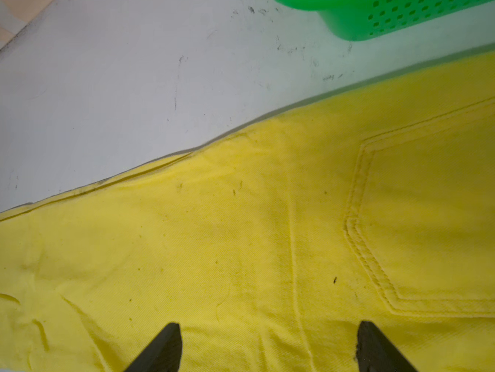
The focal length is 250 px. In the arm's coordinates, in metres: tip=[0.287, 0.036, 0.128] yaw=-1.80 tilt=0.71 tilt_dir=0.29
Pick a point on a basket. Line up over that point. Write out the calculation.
Basket: pixel (365, 7)
Going straight down, the gripper lands at: (317, 284)
Error right in the image ≈ 0.043 m
Error up in the image ≈ 0.163 m
Image right, in the arm's axes = (cos(yaw), sin(yaw)) = (cos(-1.80), sin(-1.80)) = (-0.227, -0.974)
Image up, in the arm's axes = (-sin(yaw), cos(yaw)) = (0.974, -0.227)
Move = error right × image right + error up × image up = 0.043 × (-0.227, -0.974) + 0.163 × (0.974, -0.227) = (0.149, -0.079) m
Target = tip + move = (0.287, 0.036) + (0.149, -0.079) = (0.436, -0.043) m
Distance to move = √(0.149² + (-0.079)²) = 0.169 m
Lined up already (within 0.02 m)? 0.169 ≥ 0.02, so no
